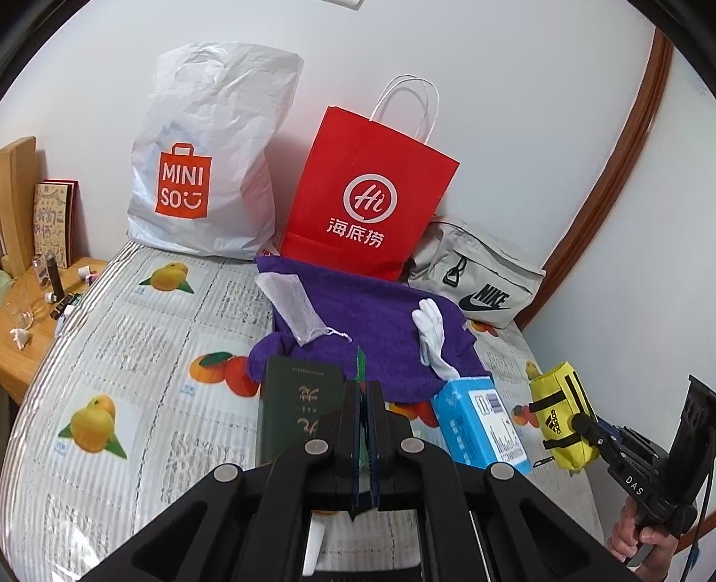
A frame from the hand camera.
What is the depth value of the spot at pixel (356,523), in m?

About 0.213 m.

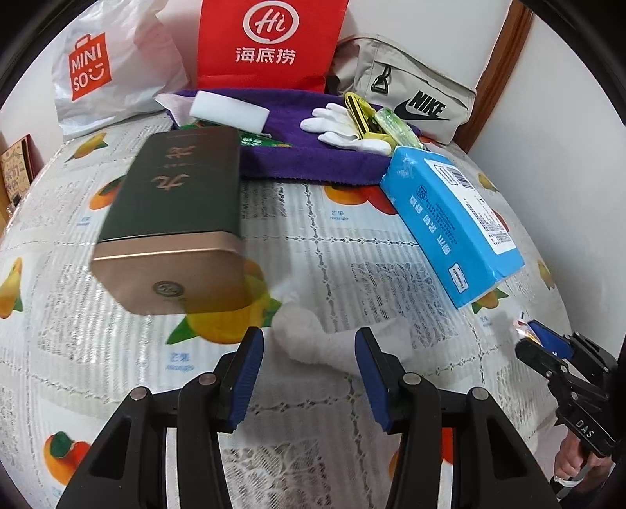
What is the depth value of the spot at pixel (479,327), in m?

About 0.178 m.

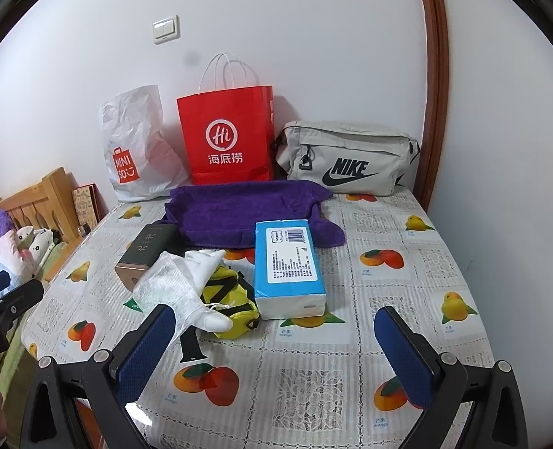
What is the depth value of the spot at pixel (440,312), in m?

About 0.283 m.

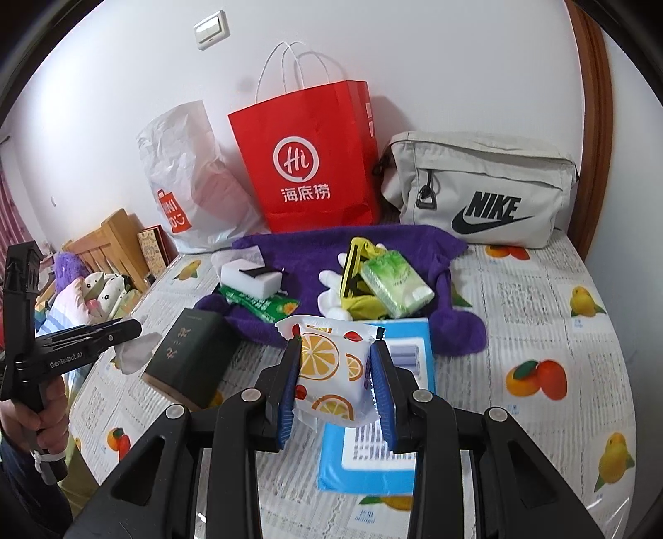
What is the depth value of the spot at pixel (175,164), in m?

About 0.374 m.

